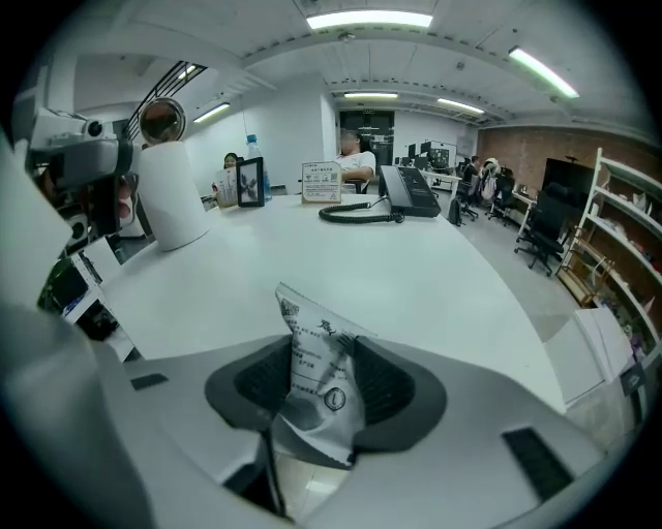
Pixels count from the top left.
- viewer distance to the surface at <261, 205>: 46.1 cm
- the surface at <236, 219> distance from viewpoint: 37.7 cm
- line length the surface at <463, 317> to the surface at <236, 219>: 48.8 cm
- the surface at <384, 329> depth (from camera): 11.5 cm
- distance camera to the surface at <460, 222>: 224.4 cm
